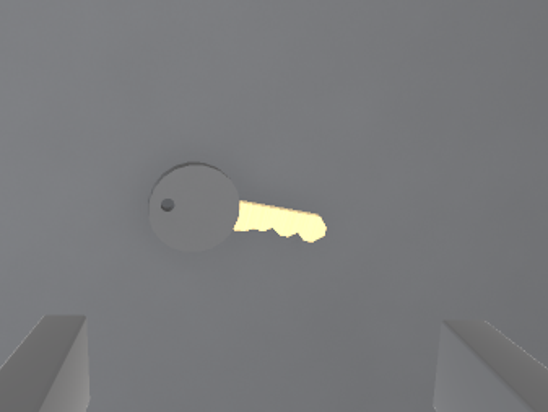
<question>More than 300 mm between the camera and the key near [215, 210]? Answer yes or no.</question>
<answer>no</answer>
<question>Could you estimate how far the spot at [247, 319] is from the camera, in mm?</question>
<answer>170 mm</answer>
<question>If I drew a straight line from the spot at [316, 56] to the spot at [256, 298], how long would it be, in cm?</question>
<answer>7.6 cm</answer>
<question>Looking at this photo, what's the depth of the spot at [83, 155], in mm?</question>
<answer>137 mm</answer>
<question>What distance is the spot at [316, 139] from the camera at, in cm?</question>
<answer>15.6 cm</answer>
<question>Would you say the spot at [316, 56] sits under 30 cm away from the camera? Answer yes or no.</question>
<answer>yes</answer>
